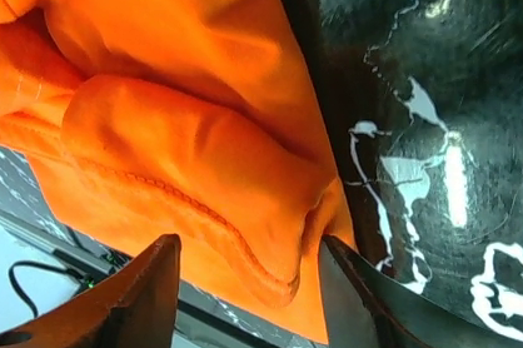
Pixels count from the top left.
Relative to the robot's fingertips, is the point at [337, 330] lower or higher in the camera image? lower
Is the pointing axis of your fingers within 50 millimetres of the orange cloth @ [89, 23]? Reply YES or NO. NO
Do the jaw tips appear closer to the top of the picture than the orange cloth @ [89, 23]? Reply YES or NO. NO
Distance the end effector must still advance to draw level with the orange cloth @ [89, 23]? 4.8 centimetres
